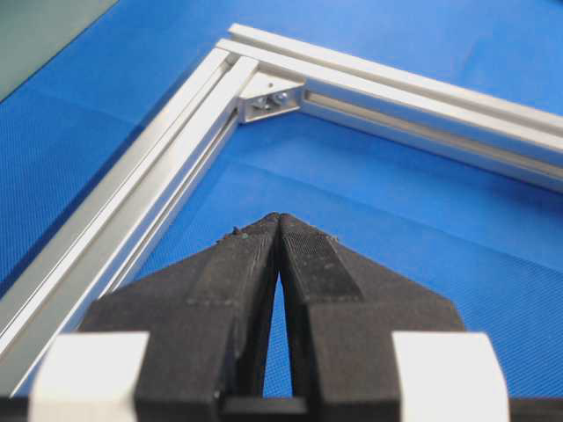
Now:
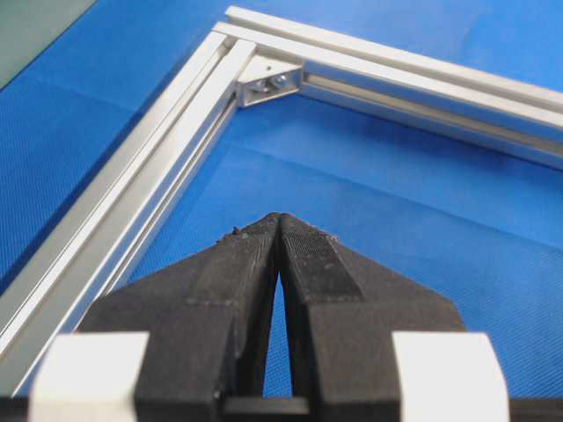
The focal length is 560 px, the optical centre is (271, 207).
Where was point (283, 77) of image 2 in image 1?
[284, 95]
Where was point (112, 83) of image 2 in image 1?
[114, 96]
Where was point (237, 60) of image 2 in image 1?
[239, 76]
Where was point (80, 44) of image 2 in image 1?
[84, 57]
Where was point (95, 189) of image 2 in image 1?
[94, 200]
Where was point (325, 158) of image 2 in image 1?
[325, 176]
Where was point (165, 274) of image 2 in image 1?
on the gripper
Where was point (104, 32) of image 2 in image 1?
[108, 46]
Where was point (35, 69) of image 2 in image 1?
[38, 81]
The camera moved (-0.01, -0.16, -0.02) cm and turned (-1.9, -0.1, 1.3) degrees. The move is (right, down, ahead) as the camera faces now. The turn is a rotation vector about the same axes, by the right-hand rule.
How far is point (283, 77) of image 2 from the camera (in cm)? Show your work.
In image 1: (284, 95)
Lens distortion: small
Without the rotation = (284, 95) rotated by (1.9, 0.1, -1.3) degrees = (282, 75)
Disparity in y = 75 - 77 = -2 px, too small to triangulate
Depth ≈ 31.3 cm
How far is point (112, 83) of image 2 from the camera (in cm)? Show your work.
In image 1: (114, 96)
Lens distortion: small
Without the rotation = (114, 96) rotated by (1.9, 0.1, -1.3) degrees = (111, 80)
Disparity in y = 80 - 83 = -3 px, too small to triangulate
Depth ≈ 33.2 cm
